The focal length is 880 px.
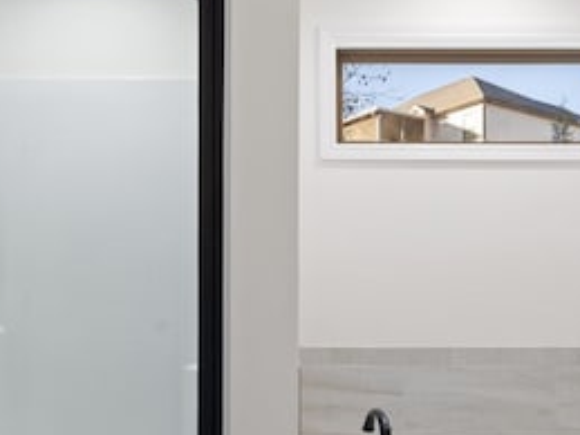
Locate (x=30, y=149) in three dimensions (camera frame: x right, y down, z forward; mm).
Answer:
(-698, -179, 2404)

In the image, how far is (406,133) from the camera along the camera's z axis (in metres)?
3.48

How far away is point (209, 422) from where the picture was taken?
2.30 metres

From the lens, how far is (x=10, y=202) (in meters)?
2.38

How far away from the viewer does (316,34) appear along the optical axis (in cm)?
347

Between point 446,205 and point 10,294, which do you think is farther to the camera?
point 446,205

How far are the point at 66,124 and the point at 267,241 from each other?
664 millimetres

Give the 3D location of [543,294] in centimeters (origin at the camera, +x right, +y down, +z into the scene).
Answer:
(97, 30, 337)

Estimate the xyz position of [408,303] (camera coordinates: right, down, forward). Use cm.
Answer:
(45, 33, 336)

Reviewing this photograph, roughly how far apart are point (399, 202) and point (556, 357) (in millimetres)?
839

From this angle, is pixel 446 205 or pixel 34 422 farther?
pixel 446 205

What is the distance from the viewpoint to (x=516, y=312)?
3362 mm

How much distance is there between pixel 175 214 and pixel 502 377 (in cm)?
159

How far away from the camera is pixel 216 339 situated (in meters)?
2.32

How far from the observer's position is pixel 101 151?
7.91 feet

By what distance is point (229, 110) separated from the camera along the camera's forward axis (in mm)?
2272

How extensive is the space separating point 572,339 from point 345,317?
87 centimetres

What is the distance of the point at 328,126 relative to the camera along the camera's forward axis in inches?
134

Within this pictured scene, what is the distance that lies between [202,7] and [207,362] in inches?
36.7

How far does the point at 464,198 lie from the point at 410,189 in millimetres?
208

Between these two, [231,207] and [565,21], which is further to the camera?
[565,21]
